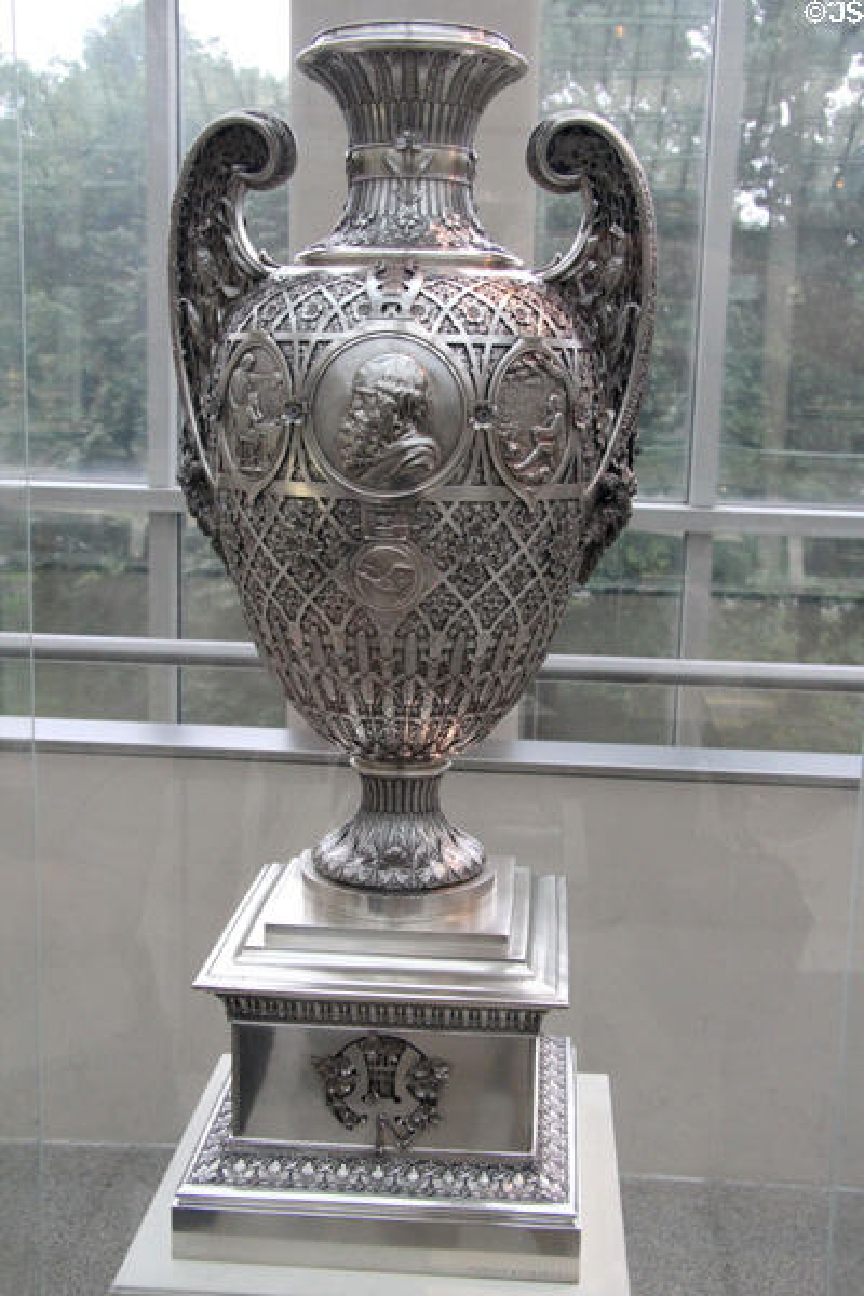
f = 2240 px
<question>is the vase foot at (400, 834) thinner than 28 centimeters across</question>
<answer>Yes</answer>
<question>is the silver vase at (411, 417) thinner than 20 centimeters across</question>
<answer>No</answer>
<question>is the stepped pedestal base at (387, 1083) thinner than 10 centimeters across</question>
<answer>No</answer>
